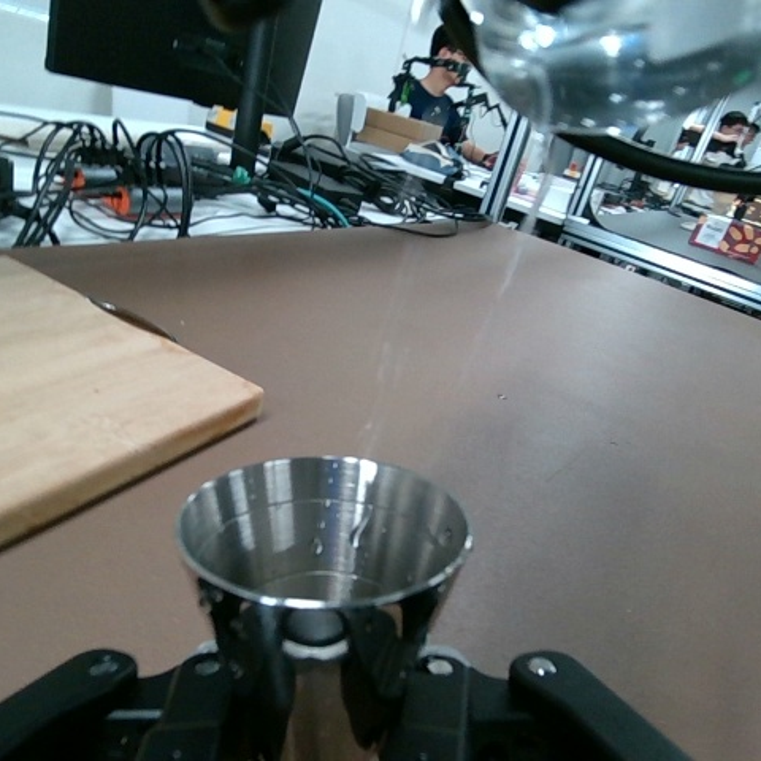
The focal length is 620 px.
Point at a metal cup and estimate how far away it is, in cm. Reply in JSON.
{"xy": [324, 562], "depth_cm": 11.5}
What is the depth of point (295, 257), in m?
0.692
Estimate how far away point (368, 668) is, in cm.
8.2
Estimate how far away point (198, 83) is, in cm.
92.9
